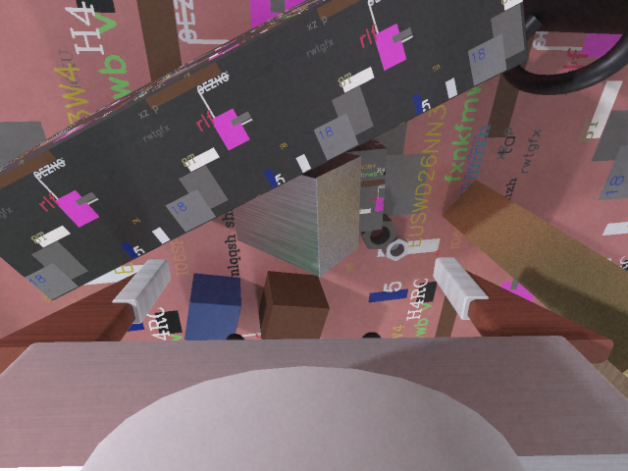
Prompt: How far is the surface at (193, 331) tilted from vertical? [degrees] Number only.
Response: 90

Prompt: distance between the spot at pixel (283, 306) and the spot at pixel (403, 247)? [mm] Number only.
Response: 114

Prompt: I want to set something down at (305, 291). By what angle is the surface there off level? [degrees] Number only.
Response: 90

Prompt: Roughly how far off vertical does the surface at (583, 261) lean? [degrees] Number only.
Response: 0

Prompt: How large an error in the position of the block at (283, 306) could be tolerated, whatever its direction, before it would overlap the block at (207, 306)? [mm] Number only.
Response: 21

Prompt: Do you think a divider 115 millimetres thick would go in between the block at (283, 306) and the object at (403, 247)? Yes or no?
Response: no

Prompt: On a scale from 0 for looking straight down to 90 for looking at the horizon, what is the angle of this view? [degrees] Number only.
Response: 31

